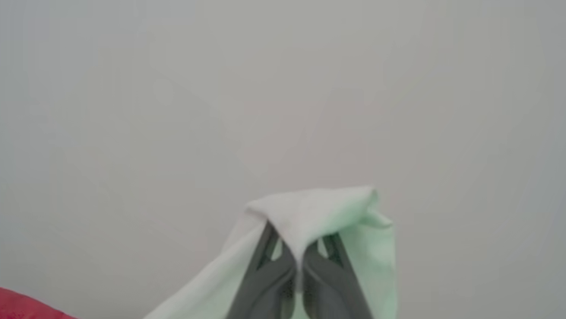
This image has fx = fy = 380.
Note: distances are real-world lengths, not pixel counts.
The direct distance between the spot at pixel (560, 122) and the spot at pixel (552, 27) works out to 9.7 cm.
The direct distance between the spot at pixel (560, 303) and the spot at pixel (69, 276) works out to 82.7 cm.
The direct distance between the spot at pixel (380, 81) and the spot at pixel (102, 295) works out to 66.8 cm.
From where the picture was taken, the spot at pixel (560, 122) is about 38.4 cm away.
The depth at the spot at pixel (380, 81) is 43.2 cm.
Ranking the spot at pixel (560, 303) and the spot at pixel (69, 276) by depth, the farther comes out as the spot at pixel (69, 276).
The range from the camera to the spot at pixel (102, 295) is 75.7 cm.
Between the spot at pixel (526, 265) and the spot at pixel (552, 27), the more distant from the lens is the spot at pixel (526, 265).
